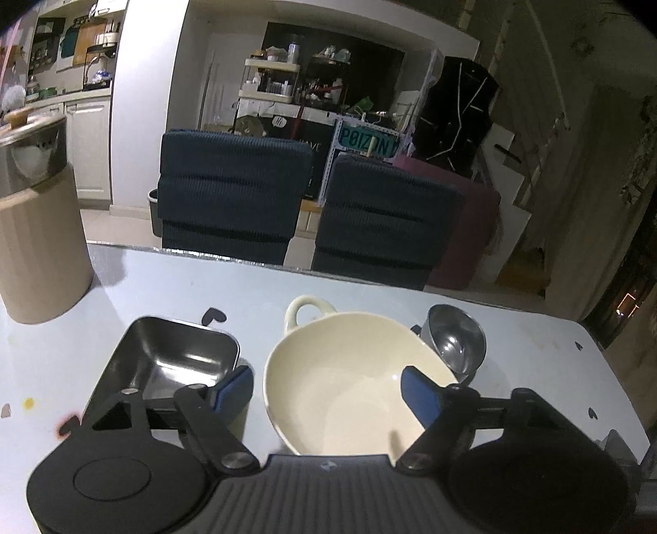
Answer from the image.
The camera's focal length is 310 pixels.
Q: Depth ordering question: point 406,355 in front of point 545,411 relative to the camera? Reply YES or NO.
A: NO
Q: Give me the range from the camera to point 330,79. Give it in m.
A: Depth: 1.53 meters.
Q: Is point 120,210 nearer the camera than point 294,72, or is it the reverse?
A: Point 294,72, it seems.
